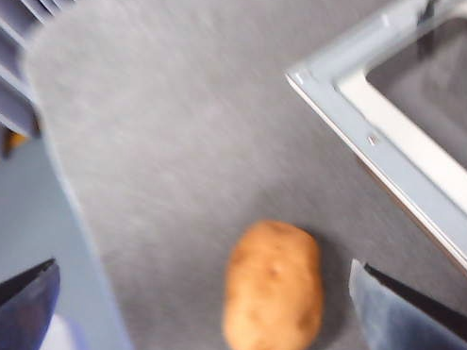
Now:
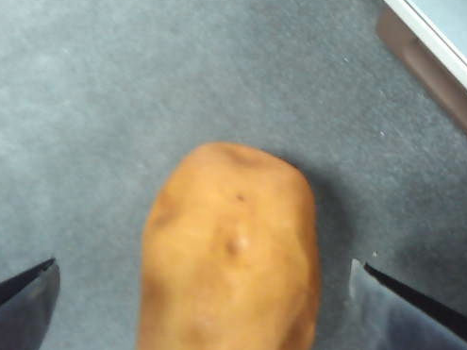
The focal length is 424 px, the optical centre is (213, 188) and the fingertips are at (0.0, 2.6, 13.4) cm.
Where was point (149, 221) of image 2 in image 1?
[229, 261]
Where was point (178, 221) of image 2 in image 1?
[245, 259]
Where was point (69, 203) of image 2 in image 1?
[180, 257]
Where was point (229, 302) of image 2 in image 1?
[271, 299]
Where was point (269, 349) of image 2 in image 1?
[292, 324]
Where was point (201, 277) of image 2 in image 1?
[257, 286]
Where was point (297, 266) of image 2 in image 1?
[307, 282]
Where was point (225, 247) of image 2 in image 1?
[270, 272]
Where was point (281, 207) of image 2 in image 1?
[299, 252]
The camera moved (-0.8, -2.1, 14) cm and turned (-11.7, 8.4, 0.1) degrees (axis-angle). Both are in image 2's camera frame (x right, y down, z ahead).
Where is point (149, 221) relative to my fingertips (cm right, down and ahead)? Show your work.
Same point in image 1: (229, 261)
Lens distortion: small
With the camera's turn undone = (229, 261) rotated by (11.7, -8.4, -0.1) degrees = (167, 174)
Parallax in y = 174 − 221 = -47 px
Pixels from centre = 174 − 188 = -14 px
Depth = (focal length × move down − pixels from centre × move ahead) ÷ parallax = (424 × (-2.1) − (-14) × 14) ÷ (-47) = (-890.4 − (-196)) ÷ (-47) = -694.4 ÷ (-47) = 14.8 cm
Right of the camera = (x − centre x) × depth ÷ focal length = (149 − 213) × 14.8 ÷ 424 = -2.2 cm
Down from the camera = (y − centre y) × depth ÷ focal length = (221 − 188) × 14.8 ÷ 424 = 1.2 cm
Offset = (right, down, depth) − fingertips = (-2.2, 1.2, 14.8) − (0.0, 2.6, 13.4) = (-2.2, -1.4, 1.4) cm
Would closing now pinch that exact spot? no
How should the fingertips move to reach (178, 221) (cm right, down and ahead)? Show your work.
Same point in image 1: (245, 259)
Lens distortion: small
With the camera's turn undone = (245, 259) rotated by (11.7, -8.4, -0.1) degrees = (183, 172)
Parallax in y = 172 − 221 = -49 px
Pixels from centre = 172 − 188 = -16 px
Depth = (focal length × move down − pixels from centre × move ahead) ÷ parallax = (424 × (-2.1) − (-16) × 14) ÷ (-49) = (-890.4 − (-224)) ÷ (-49) = -666.4 ÷ (-49) = 13.6 cm
Right of the camera = (x − centre x) × depth ÷ focal length = (178 − 213) × 13.6 ÷ 424 = -1.1 cm
Down from the camera = (y − centre y) × depth ÷ focal length = (221 − 188) × 13.6 ÷ 424 = 1.1 cm
Offset = (right, down, depth) − fingertips = (-1.1, 1.1, 13.6) − (0.0, 2.6, 13.4) = (-1.1, -1.5, 0.2) cm
Would closing now pinch that exact spot? maybe
